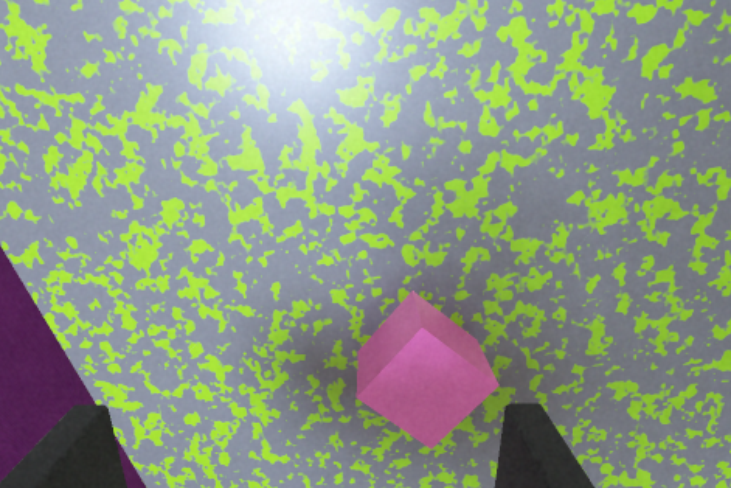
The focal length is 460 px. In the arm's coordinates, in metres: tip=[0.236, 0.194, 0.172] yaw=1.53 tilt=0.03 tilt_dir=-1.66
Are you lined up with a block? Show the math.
Block: pixel (422, 372)
Spot straight below the gripper: (339, 272)
Gap right in the image ≈ 0.034 m
Gap up in the image ≈ -0.028 m
Image right, in the arm's axes = (cos(yaw), sin(yaw)) = (cos(1.53), sin(1.53)) = (0.041, 0.999)
Image up, in the arm's axes = (-sin(yaw), cos(yaw)) = (-0.999, 0.041)
Move = gap right · image right + gap up · image up = 0.034 · (0.041, 0.999) + (-0.028) · (-0.999, 0.041) = (0.029, 0.033) m
New position = tip + move = (0.236, 0.194) + (0.029, 0.033) = (0.265, 0.227) m
Length of the move = √(0.029² + 0.033²) = 0.044 m
Lined up (within 0.02 m)? 0.044 ≥ 0.02, so no
